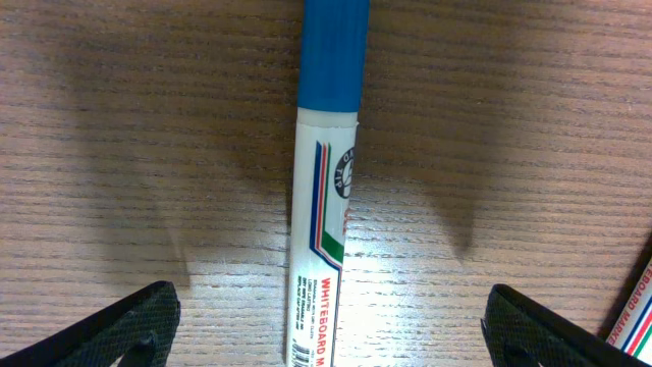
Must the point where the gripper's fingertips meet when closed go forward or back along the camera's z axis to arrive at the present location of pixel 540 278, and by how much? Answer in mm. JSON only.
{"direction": "forward", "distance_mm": 19}

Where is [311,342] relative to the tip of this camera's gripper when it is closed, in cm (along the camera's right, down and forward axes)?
(-0.4, 1.2, 0.0)

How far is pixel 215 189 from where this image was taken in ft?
0.310

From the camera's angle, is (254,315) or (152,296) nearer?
(152,296)

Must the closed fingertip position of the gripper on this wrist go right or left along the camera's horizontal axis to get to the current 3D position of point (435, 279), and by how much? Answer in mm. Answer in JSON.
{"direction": "right", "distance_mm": 37}

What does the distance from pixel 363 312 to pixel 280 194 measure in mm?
51

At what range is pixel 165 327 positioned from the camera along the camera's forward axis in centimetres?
9.1

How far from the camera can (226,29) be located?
0.267ft

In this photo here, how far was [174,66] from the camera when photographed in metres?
0.083

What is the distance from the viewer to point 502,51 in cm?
8.8

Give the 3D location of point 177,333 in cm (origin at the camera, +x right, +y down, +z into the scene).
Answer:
(-5.0, 5.0, 10.9)

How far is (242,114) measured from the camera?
0.088m

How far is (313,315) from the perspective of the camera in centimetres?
9.2

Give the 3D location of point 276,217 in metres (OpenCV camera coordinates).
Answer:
(-0.016, 0.010, 0.099)

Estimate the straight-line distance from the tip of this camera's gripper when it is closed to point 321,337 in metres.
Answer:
0.011

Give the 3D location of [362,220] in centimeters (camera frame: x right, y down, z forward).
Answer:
(1.0, 1.1, 10.1)

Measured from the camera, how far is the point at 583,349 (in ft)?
0.200

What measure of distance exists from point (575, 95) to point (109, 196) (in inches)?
5.34

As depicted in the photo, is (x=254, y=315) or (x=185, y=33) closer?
(x=185, y=33)

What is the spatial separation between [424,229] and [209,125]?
0.232 ft

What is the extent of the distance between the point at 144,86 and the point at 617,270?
162mm

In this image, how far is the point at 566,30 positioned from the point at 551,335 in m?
0.078

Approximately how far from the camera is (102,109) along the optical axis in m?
0.085

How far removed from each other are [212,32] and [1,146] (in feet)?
0.209
